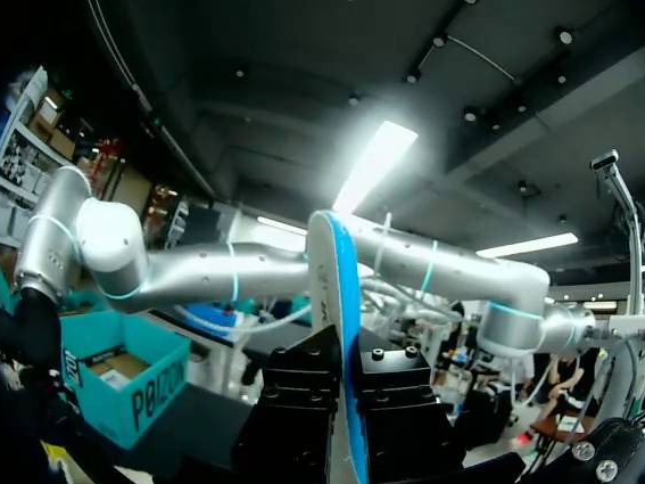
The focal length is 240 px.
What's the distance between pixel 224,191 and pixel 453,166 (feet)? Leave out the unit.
13
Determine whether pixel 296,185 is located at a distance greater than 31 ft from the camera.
No.
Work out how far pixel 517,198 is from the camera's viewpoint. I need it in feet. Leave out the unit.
8
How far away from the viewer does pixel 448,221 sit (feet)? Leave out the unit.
11
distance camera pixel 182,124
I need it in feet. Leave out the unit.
9
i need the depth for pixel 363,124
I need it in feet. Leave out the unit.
7
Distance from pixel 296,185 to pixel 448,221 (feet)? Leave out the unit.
8
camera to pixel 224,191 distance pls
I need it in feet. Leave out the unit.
14
